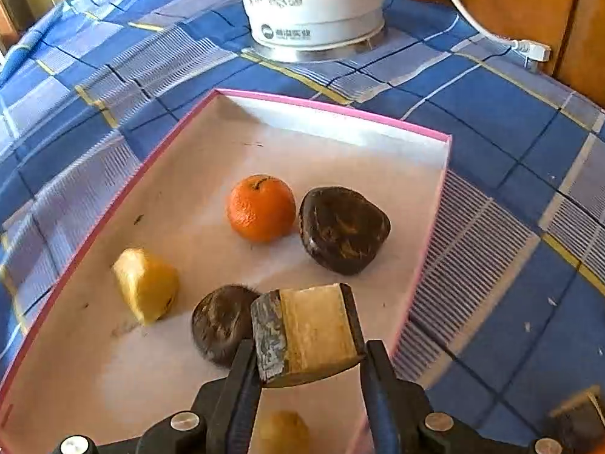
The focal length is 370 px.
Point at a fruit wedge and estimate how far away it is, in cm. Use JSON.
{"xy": [310, 333], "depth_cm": 10.1}
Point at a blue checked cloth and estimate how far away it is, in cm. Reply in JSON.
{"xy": [530, 167], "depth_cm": 24.8}
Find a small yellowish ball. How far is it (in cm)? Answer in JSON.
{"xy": [283, 436], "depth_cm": 14.6}
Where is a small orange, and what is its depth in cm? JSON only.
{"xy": [261, 207], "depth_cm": 20.2}
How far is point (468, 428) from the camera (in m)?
0.074
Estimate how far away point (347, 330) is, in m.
0.104
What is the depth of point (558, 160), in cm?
25.1
